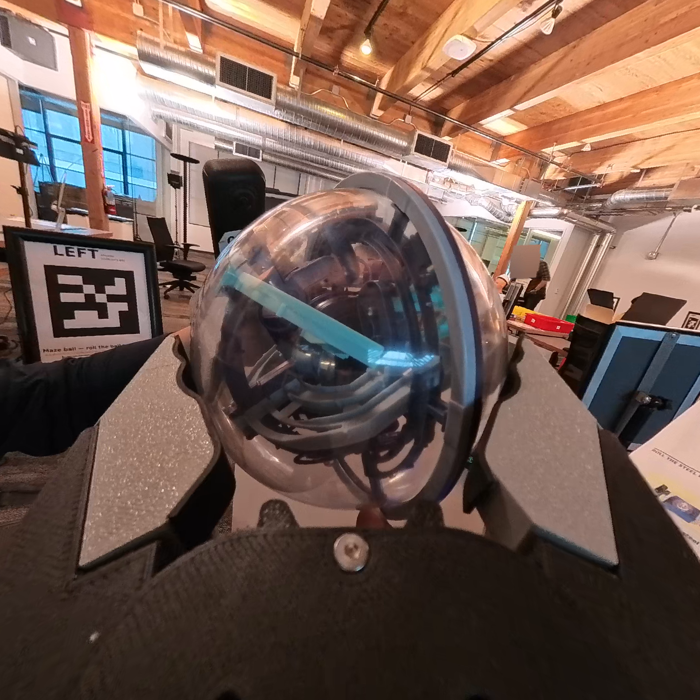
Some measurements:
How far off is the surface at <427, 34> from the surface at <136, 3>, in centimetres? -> Approx. 342.9 centimetres.
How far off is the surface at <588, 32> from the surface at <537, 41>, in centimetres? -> Approx. 45.7 centimetres.
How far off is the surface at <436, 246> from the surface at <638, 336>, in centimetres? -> Approx. 81.0 centimetres.
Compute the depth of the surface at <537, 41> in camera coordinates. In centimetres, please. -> Approx. 306.0 centimetres.
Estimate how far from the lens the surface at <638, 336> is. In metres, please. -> Approx. 0.638 metres.
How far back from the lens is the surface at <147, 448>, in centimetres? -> Approx. 7.2 centimetres.
